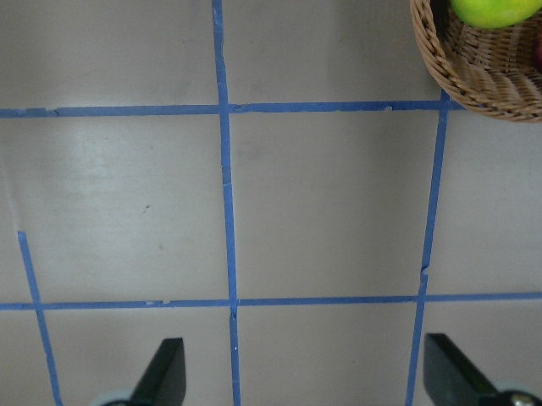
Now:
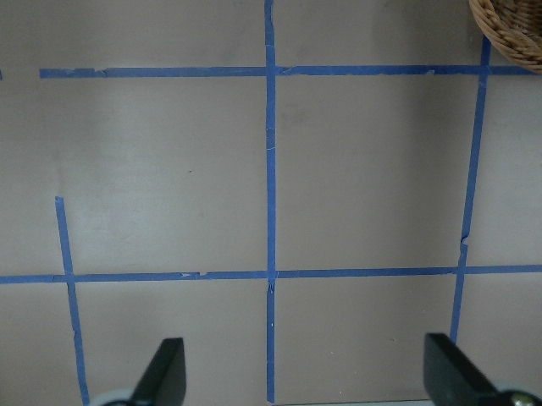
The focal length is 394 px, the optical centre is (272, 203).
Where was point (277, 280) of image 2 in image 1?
[239, 308]
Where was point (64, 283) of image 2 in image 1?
[33, 311]
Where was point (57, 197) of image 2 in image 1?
[19, 232]
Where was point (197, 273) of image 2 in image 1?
[160, 302]
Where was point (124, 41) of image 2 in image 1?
[74, 81]
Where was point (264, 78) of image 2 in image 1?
[217, 115]
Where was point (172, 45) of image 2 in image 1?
[122, 84]
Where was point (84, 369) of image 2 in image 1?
[58, 387]
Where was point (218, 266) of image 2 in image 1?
[181, 295]
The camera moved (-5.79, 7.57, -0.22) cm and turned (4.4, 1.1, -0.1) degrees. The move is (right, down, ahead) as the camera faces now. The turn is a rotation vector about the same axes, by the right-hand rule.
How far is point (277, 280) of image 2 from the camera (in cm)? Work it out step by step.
Match in image 1: (239, 308)
Lens distortion: small
With the camera's turn undone = (239, 308) rotated by (-4.4, -1.1, 0.1) degrees = (230, 341)
Parallax in y = 341 - 280 = 61 px
Pixels from centre = 341 - 203 = 138 px
Depth = (focal length * move down - pixels from centre * move ahead) / parallax = (394 * 7.57 - 138 * (-0.22)) / 61 = (2982.58 - (-30.36)) / 61 = 3012.94 / 61 = 49.4 cm
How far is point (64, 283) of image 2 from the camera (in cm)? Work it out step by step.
Match in image 1: (33, 311)
Lens distortion: small
With the camera's turn undone = (33, 311) rotated by (-4.4, -1.1, 0.1) degrees = (16, 345)
Parallax in y = 345 - 283 = 62 px
Pixels from centre = 345 - 203 = 142 px
Depth = (focal length * move down - pixels from centre * move ahead) / parallax = (394 * 7.57 - 142 * (-0.22)) / 62 = (2982.58 - (-31.24)) / 62 = 3013.82 / 62 = 48.6 cm
